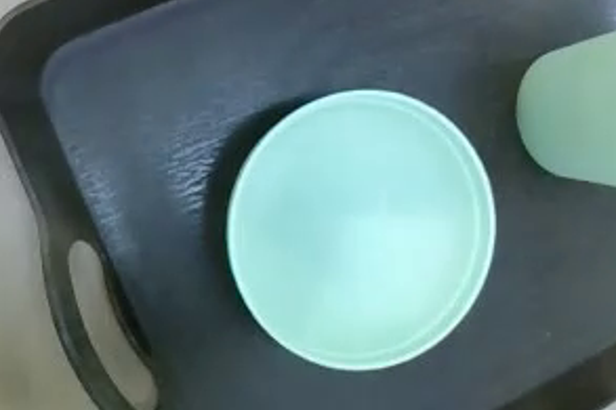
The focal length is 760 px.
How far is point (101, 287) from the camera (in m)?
0.33
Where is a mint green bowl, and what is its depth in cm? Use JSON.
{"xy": [360, 211], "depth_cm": 32.9}
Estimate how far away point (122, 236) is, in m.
0.33
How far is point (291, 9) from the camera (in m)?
0.32
